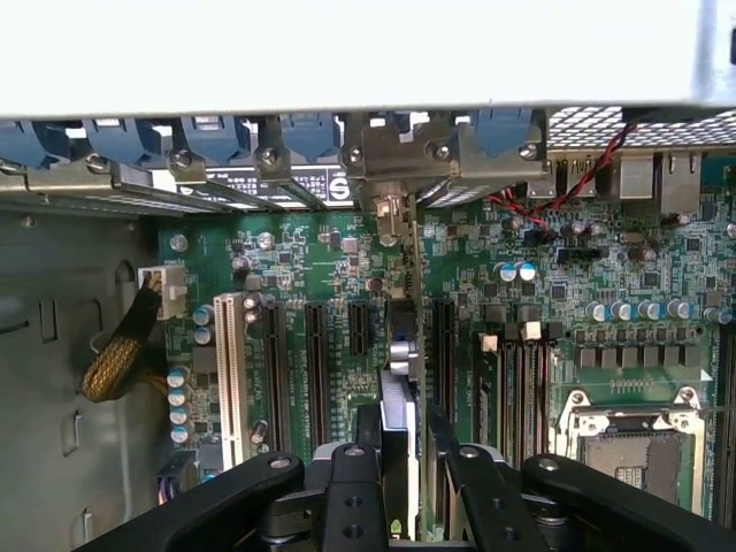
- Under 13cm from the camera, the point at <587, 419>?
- no
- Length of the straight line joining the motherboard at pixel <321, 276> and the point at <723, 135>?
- 16.5cm
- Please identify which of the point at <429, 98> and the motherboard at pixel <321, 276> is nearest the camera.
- the point at <429, 98>
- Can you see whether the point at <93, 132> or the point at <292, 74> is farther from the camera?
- the point at <93, 132>
